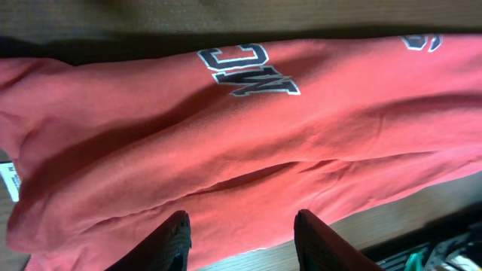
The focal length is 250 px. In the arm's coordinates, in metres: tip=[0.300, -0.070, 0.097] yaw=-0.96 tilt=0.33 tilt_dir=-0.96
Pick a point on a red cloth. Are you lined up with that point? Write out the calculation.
Red cloth: pixel (225, 143)
Where the gripper would land: (210, 156)
Gap right in the image: about 0.008 m
Gap up in the image: about 0.008 m
Image right, in the arm's axes = (cos(yaw), sin(yaw)) = (cos(-0.96), sin(-0.96)) = (0.574, -0.819)
Image up, in the arm's axes = (-sin(yaw), cos(yaw)) = (0.819, 0.574)
Move = gap right * image right + gap up * image up = 0.008 * (0.574, -0.819) + 0.008 * (0.819, 0.574) = (0.011, -0.002) m
Goal = tip + move = (0.300, -0.070) + (0.011, -0.002) = (0.311, -0.072) m
Distance to move = sqrt(0.011^2 + (-0.002)^2) = 0.011 m
Lined up (within 0.02 m)? 0.011 < 0.02, so yes
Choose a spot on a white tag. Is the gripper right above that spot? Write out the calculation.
White tag: pixel (11, 181)
Where the gripper would land: (210, 156)
Gap right in the image: about -0.127 m
Gap up in the image: about -0.030 m
Image right, in the arm's axes = (cos(yaw), sin(yaw)) = (cos(-0.96), sin(-0.96)) = (0.574, -0.819)
Image up, in the arm's axes = (-sin(yaw), cos(yaw)) = (0.819, 0.574)
Move = gap right * image right + gap up * image up = -0.127 * (0.574, -0.819) + (-0.030) * (0.819, 0.574) = (-0.097, 0.087) m
Goal = tip + move = (0.300, -0.070) + (-0.097, 0.087) = (0.203, 0.017) m
Distance to move = sqrt((-0.097)^2 + 0.087^2) = 0.130 m
Lined up (within 0.02 m)? 0.130 >= 0.02, so no
